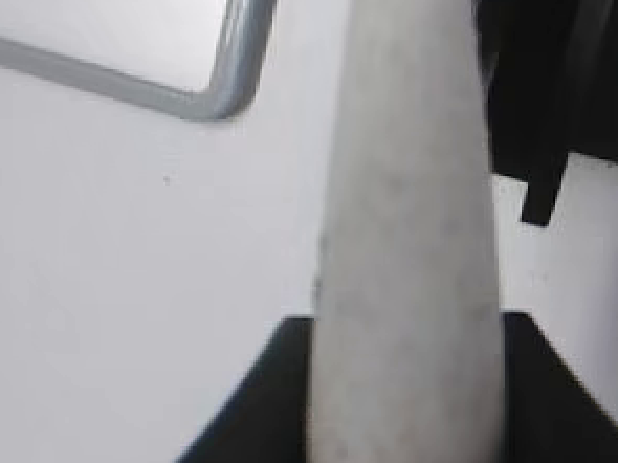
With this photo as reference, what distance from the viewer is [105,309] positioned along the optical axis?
1.049ft

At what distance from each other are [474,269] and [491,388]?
1.1 cm

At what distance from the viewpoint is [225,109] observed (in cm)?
28.9

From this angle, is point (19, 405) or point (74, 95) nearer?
point (74, 95)

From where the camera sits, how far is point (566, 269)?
283 millimetres

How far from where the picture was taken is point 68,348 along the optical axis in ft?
1.070

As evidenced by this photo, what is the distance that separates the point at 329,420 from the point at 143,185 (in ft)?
0.723

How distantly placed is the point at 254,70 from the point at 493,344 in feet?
0.664

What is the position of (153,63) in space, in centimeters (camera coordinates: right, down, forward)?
(-4.3, -4.7, 29.2)

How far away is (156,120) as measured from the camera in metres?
0.301

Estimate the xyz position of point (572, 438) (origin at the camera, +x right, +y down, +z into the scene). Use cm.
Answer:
(2.3, 1.8, 8.8)

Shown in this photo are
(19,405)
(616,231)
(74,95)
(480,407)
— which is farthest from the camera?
(19,405)

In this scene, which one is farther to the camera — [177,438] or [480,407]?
[177,438]

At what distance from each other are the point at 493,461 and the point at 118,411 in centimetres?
24.7

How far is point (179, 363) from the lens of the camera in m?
0.318

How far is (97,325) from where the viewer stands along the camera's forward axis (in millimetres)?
322

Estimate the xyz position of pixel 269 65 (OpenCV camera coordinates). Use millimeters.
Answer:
(-11, -47, 290)

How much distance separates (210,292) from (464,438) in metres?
0.222

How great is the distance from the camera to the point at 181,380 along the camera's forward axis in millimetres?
320

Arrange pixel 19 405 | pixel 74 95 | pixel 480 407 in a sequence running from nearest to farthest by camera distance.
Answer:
pixel 480 407 → pixel 74 95 → pixel 19 405

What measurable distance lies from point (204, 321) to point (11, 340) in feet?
0.203

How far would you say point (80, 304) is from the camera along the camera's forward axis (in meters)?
0.321

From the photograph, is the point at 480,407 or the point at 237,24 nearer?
the point at 480,407
